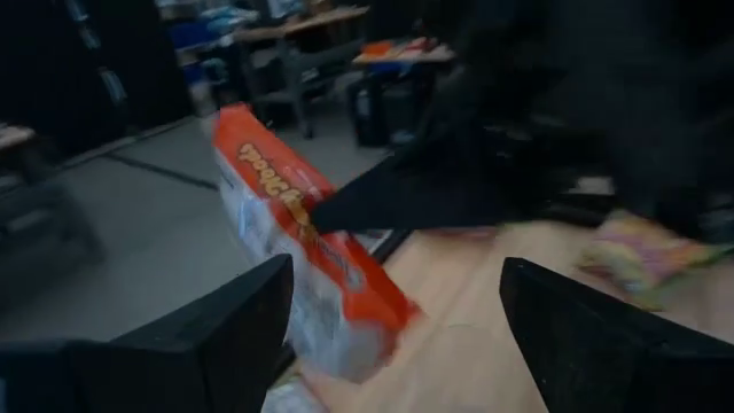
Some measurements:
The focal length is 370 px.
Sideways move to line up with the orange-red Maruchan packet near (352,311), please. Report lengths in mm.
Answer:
16 mm left.
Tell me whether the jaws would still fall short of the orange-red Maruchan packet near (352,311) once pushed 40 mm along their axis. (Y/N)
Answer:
N.
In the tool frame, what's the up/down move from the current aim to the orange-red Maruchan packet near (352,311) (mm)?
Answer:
27 mm down.
